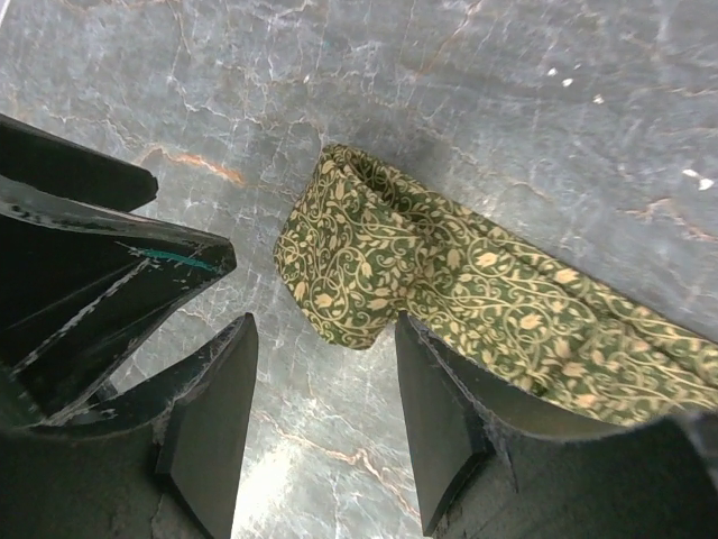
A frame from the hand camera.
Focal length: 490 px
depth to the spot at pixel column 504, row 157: 20 centimeters
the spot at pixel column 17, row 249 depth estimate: 12 centimeters
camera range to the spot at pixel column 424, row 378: 10 centimeters
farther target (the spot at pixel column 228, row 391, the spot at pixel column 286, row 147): The spot at pixel column 286, row 147
